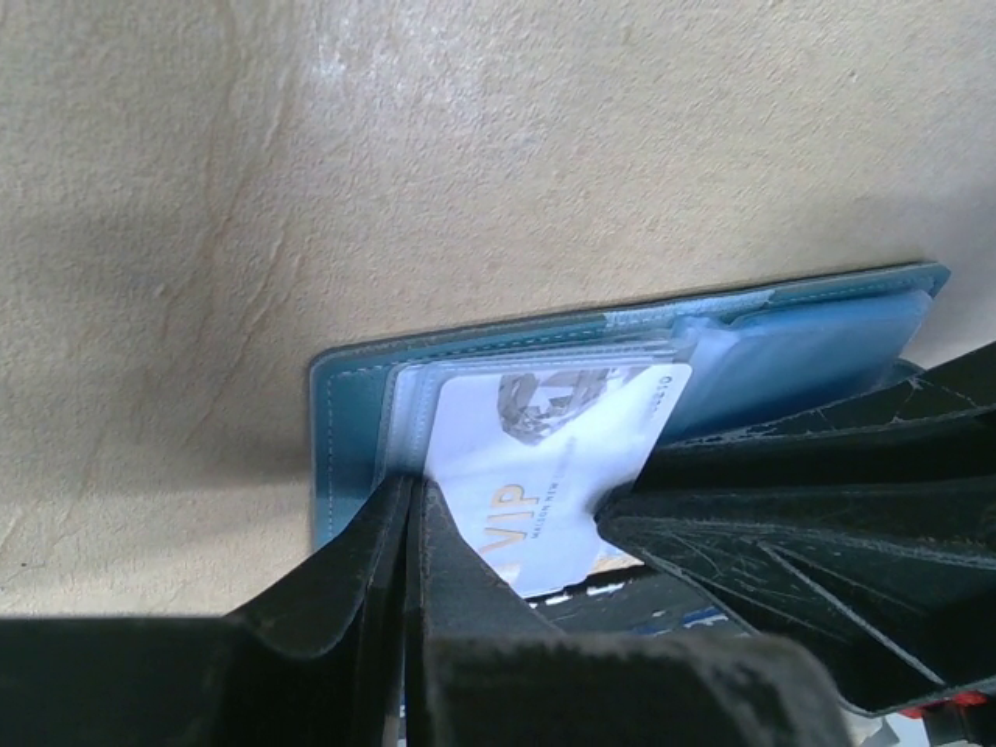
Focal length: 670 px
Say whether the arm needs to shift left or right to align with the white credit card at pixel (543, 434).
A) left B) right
B) right

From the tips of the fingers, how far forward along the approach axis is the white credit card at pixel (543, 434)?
0.007 meters.

